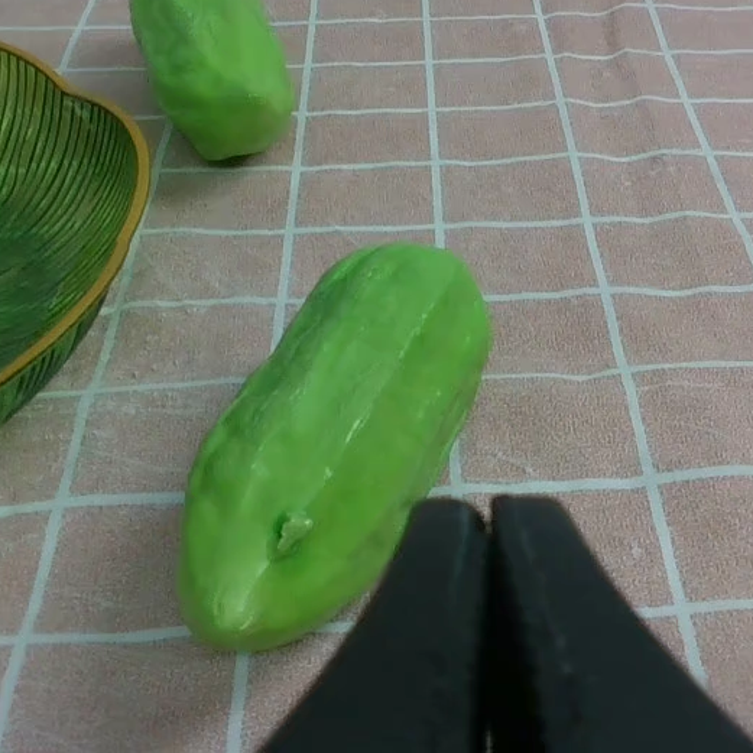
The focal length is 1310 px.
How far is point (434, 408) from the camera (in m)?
0.310
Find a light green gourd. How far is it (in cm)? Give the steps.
Position in the image: (211, 57)
Endpoints: (147, 79), (276, 36)
Apparent size = √((276 - 147)² + (79 - 36)²) = 136 px
Real size ≈ 4.7 cm
Distance from the camera = focal length · real size / apparent size = 1310 · 4.7 / 136 = 45.3 cm
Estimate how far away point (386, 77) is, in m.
0.511
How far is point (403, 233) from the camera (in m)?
0.423
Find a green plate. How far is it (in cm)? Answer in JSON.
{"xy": [41, 148], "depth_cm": 43.0}
